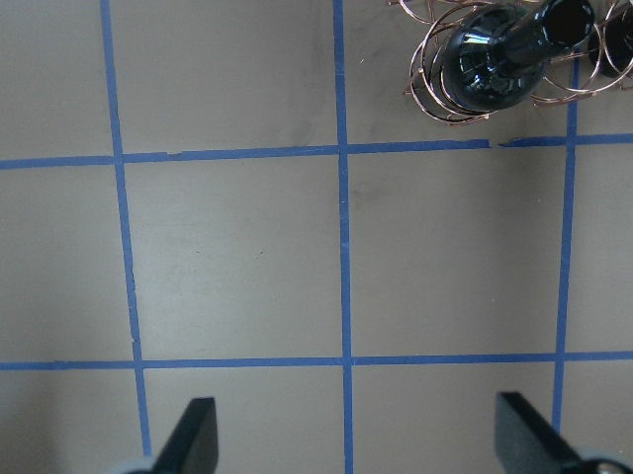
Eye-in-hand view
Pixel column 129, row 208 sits 20.0in from the camera.
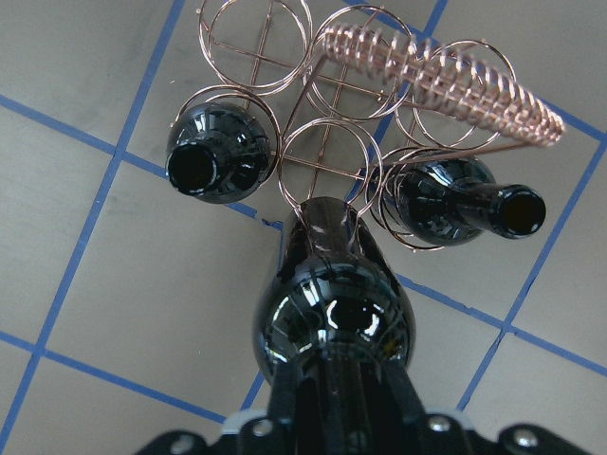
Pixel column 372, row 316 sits 6.7in from the camera.
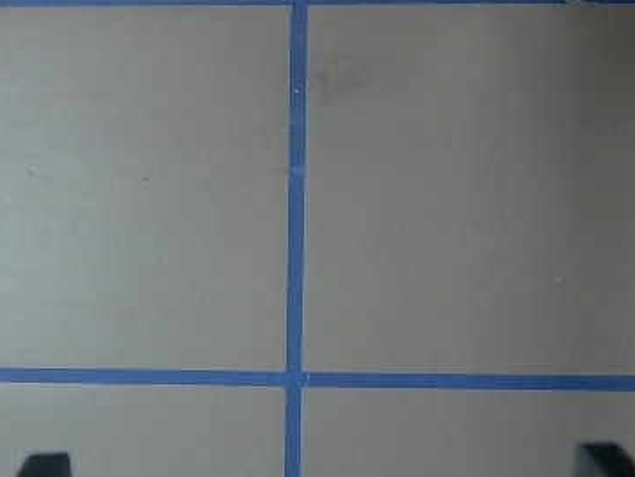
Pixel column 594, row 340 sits 21.0in from the camera.
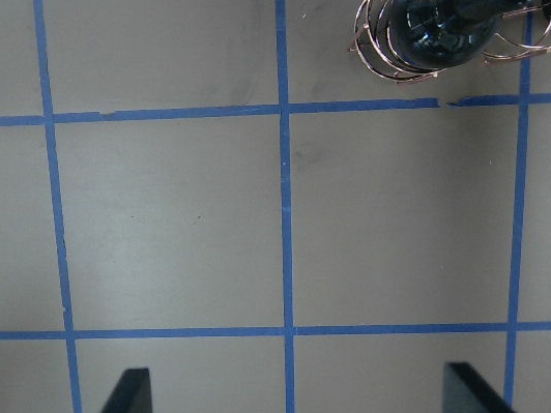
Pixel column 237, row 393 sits 21.4in from the camera.
